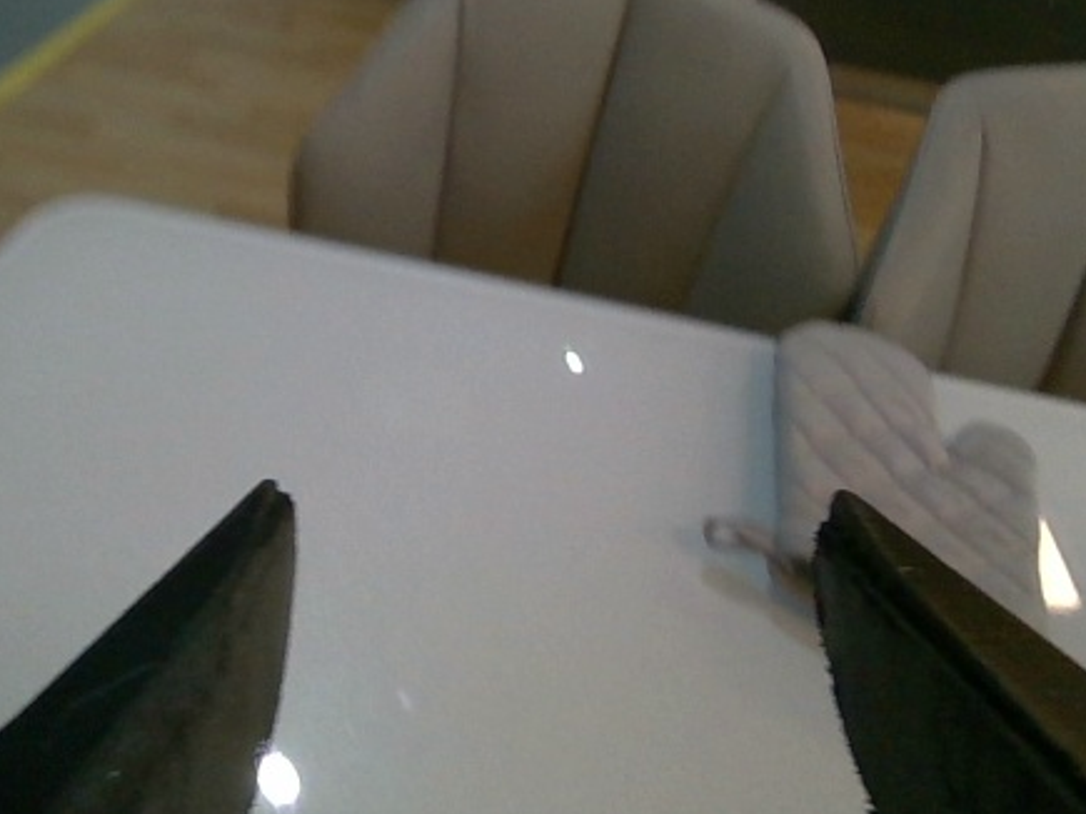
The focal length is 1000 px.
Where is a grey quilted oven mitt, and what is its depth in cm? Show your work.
Location: (857, 430)
Edge pixels: (777, 439), (1036, 497)
Apparent size = √((1036 − 777)² + (497 − 439)²) = 265 px
True size ≈ 15.2 cm
Depth = focal length × true size ÷ apparent size = 1000 × 15.2 ÷ 265 = 57.4 cm
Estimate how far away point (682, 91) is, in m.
0.785
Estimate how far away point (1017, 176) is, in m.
0.773
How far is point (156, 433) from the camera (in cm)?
56.4
